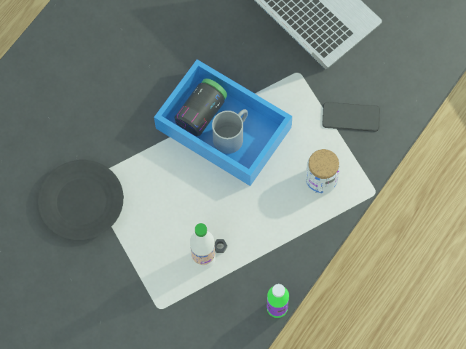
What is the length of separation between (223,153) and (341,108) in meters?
0.338

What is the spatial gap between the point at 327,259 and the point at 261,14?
725 millimetres

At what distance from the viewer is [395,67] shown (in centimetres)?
368.9

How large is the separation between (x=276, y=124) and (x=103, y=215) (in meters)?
0.517

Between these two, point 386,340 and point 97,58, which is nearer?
point 97,58

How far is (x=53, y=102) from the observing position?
12.009 ft

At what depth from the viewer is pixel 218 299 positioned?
345.7 cm

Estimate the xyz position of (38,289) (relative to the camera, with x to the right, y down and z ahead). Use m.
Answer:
(-0.495, 0.293, 3.470)

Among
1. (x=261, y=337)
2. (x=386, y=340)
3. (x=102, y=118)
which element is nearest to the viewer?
(x=261, y=337)

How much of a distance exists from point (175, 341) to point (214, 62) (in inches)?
30.65

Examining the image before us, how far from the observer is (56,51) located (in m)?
3.715

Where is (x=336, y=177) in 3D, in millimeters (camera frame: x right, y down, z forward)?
(265, 7, 3485)

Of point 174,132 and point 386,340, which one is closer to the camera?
point 174,132

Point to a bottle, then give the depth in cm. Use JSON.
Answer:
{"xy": [277, 301], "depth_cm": 332.4}

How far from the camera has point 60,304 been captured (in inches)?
136.05

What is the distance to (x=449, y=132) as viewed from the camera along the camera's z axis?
4.550 meters

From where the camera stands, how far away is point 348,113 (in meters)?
3.632

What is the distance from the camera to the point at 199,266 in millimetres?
3467

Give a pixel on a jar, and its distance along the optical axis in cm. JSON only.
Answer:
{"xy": [322, 171], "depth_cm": 345.3}
